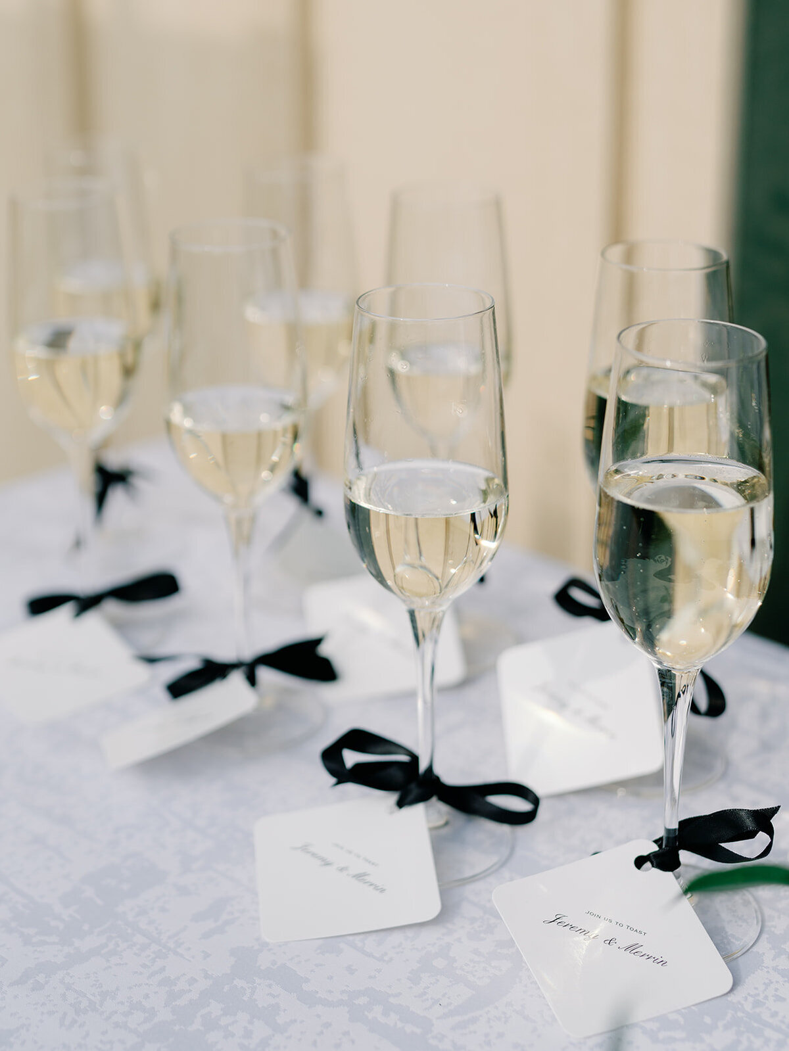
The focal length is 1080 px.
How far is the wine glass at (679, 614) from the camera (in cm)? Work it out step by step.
Edges: (679, 321), (679, 875)
True size ≈ 29.3 cm
Apparent size = 875 - 321 = 554 px
Depth = focal length × true size / apparent size = 1080 × 29.3 / 554 = 57.1 cm
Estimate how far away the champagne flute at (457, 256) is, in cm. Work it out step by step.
Edges: (396, 191), (503, 386)
True size ≈ 20.1 cm
Apparent size = √((503 - 396)² + (386 - 191)²) = 222 px
Depth = focal length × true size / apparent size = 1080 × 20.1 / 222 = 97.8 cm
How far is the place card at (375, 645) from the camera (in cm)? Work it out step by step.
Edges: (309, 632), (451, 609)
True size ≈ 12.9 cm
Apparent size = √((451 - 309)² + (632 - 609)²) = 144 px
Depth = focal length × true size / apparent size = 1080 × 12.9 / 144 = 96.8 cm
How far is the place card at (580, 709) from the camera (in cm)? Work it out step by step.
Edges: (592, 624), (592, 787)
True size ≈ 12.5 cm
Apparent size = 787 - 624 = 163 px
Depth = focal length × true size / apparent size = 1080 × 12.5 / 163 = 82.8 cm
